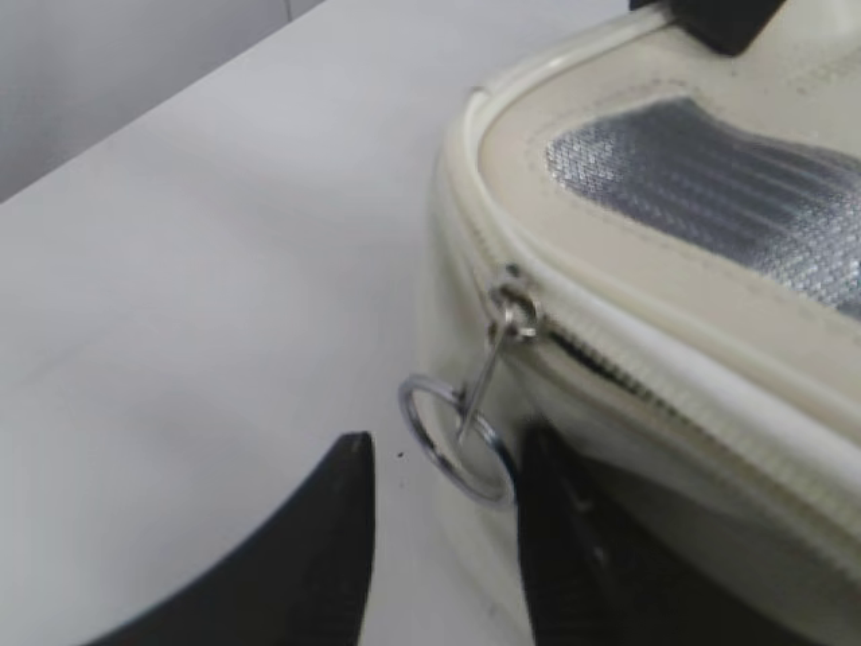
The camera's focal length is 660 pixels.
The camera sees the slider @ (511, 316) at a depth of 0.103 m.
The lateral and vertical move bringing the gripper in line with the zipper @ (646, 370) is 0.026 m to the right and 0.036 m up.
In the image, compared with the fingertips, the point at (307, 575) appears lower.
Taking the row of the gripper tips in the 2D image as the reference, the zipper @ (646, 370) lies above it.
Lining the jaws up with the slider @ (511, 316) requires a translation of 0.010 m to the right and 0.037 m up.
